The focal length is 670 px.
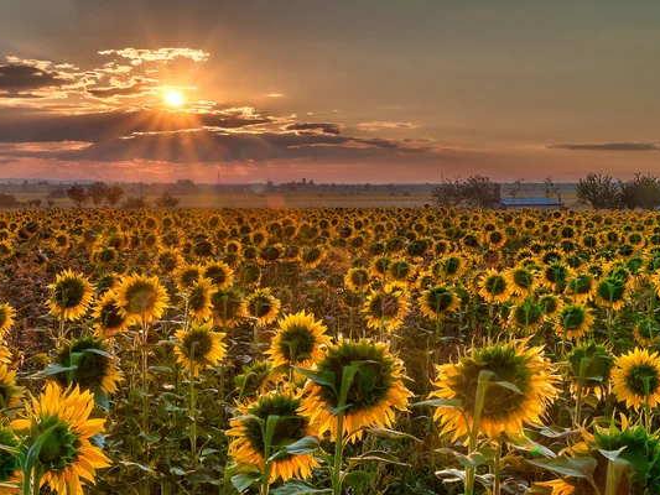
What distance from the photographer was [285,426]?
8.65ft

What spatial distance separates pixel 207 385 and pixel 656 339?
216 inches

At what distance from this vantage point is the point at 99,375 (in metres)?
3.72

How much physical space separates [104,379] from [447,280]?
6.77 m

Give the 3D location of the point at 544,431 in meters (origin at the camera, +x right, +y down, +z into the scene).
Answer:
(0.74, 0.64, 2.31)

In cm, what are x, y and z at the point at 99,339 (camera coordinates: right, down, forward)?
(-131, 52, 378)

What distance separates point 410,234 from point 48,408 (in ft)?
49.9

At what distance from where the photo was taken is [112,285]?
6662 millimetres

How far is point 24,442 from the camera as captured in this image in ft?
6.04

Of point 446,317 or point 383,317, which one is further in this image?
point 446,317

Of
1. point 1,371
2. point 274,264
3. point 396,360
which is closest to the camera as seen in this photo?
point 396,360

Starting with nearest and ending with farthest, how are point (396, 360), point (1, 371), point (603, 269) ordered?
point (396, 360), point (1, 371), point (603, 269)

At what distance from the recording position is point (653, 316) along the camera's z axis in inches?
354

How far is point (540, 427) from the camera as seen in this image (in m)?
2.42

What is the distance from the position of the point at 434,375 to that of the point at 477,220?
49.1ft

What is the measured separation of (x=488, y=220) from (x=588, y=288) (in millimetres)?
12495

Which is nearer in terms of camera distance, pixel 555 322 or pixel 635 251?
pixel 555 322

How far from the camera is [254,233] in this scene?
594 inches

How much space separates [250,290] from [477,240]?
618cm

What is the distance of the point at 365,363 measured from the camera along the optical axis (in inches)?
93.0

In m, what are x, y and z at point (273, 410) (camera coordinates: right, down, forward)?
(-0.23, 0.65, 2.64)

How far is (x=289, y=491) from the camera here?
2274 mm

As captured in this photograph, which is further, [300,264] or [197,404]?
[300,264]
